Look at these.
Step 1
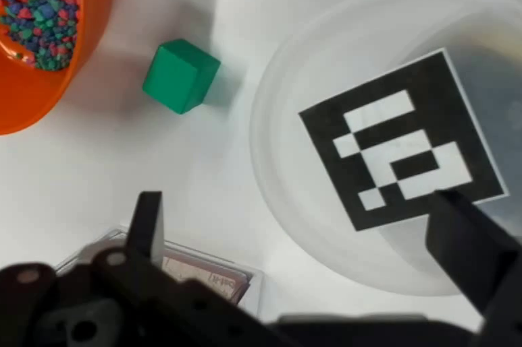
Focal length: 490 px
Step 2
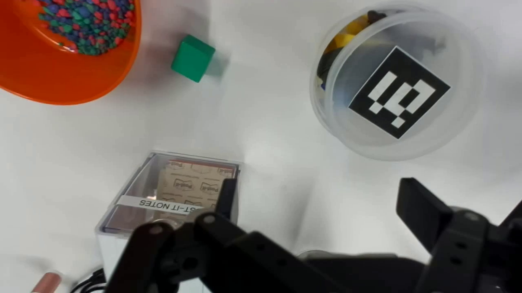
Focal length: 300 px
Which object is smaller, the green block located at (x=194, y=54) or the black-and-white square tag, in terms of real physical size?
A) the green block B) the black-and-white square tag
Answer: A)
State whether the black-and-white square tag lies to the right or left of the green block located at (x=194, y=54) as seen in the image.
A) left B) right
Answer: B)
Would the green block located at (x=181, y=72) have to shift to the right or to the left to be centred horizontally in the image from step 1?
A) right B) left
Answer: A)
